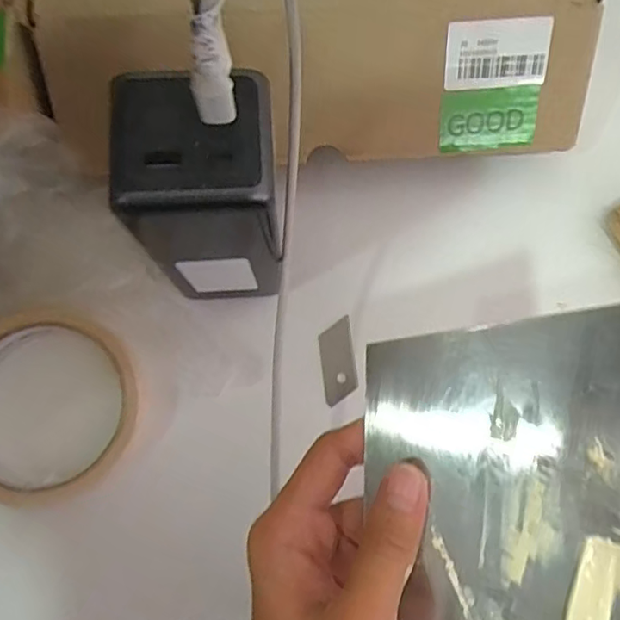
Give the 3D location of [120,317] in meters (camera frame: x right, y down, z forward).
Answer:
(-0.096, 0.004, 0.284)

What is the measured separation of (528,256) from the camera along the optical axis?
12.23 inches

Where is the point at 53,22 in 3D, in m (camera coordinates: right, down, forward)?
(-0.119, -0.133, 0.259)

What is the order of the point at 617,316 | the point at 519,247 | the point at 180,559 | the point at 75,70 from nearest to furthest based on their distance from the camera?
the point at 617,316 < the point at 75,70 < the point at 519,247 < the point at 180,559

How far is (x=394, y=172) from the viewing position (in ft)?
1.003

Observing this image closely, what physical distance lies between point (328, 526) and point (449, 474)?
51mm

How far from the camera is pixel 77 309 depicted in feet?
0.933

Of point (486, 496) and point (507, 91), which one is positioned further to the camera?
point (507, 91)

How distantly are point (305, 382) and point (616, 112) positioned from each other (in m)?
0.248

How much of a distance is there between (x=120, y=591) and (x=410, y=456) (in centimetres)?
21.4

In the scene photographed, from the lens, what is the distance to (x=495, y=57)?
0.883 ft

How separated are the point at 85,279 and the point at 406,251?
170 mm

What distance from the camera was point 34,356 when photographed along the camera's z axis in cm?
28.5

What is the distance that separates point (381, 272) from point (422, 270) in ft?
0.078

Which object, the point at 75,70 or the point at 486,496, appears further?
the point at 75,70

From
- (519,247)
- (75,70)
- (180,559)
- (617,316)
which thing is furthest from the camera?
(180,559)

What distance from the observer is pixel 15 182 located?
0.783 ft

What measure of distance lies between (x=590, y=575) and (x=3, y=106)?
0.940ft

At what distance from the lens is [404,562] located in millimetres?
195

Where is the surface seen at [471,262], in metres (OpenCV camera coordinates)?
(0.090, -0.027, 0.310)

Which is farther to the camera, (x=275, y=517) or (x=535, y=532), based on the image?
(x=275, y=517)

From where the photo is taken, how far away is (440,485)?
203 mm

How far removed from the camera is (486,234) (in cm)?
31.2
